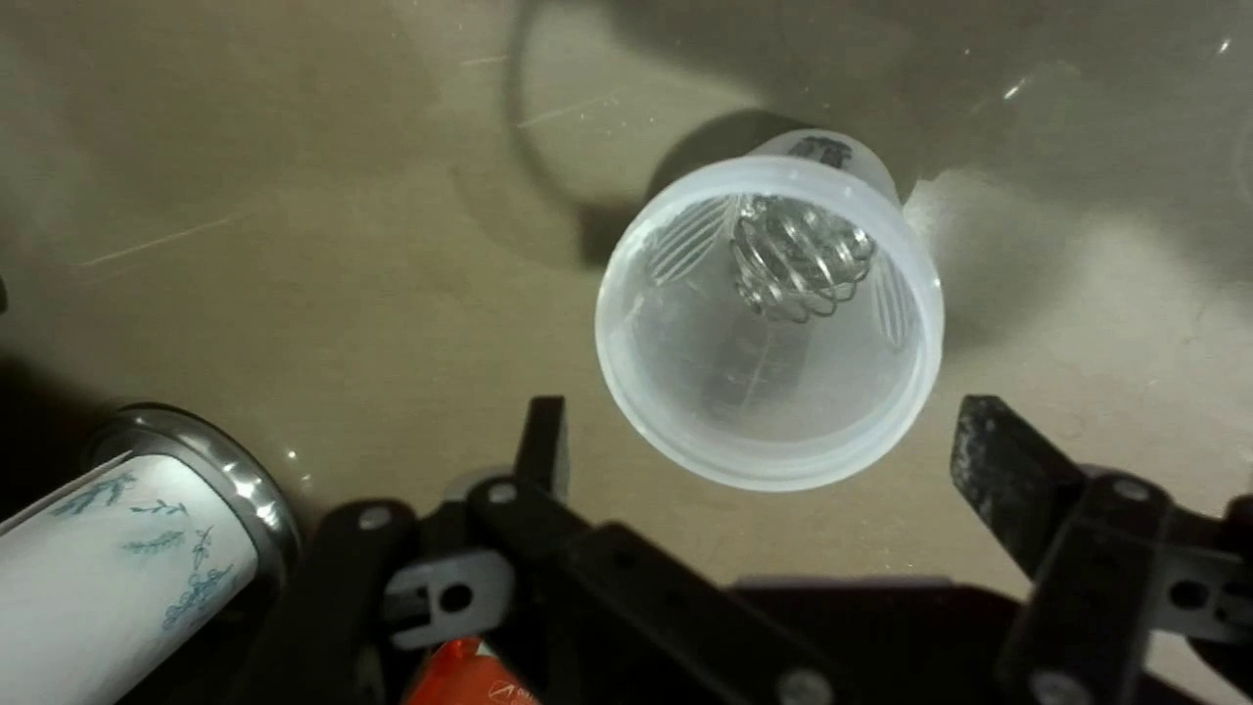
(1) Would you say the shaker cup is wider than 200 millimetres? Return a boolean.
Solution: False
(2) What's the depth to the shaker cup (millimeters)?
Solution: 208
